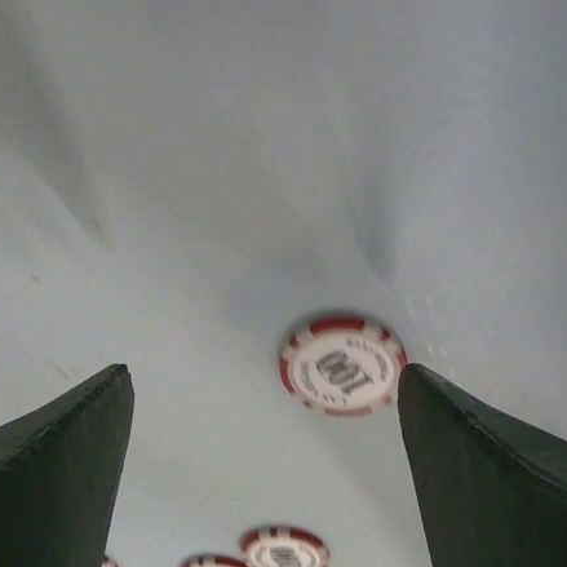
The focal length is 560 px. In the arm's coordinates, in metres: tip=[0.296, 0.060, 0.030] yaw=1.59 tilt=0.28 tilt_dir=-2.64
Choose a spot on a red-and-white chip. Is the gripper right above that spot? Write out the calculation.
Red-and-white chip: at (342, 358)
Spot straight below the gripper: (274, 318)
Offset right in the picture ≈ 0.022 m
Offset up in the picture ≈ -0.014 m
Picture right, in the arm's axes = (cos(yaw), sin(yaw)) = (cos(1.59), sin(1.59)) = (-0.019, 1.000)
Picture up, in the arm's axes = (-sin(yaw), cos(yaw)) = (-1.000, -0.019)
Move = offset right × picture right + offset up × picture up = 0.022 × (-0.019, 1.000) + (-0.014) × (-1.000, -0.019) = (0.014, 0.022) m
New position = tip + move = (0.296, 0.060) + (0.014, 0.022) = (0.310, 0.082) m
Distance to move = √(0.014² + 0.022²) = 0.026 m
Lined up (within 0.02 m)? 0.026 ≥ 0.02, so no
